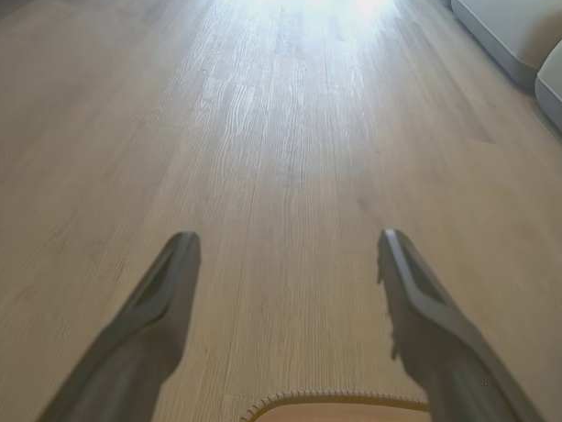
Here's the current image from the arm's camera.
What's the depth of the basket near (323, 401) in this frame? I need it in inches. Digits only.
18.5
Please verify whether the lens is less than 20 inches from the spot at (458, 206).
no
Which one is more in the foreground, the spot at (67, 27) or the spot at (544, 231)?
spot at (544, 231)
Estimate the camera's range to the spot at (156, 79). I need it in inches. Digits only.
47.9
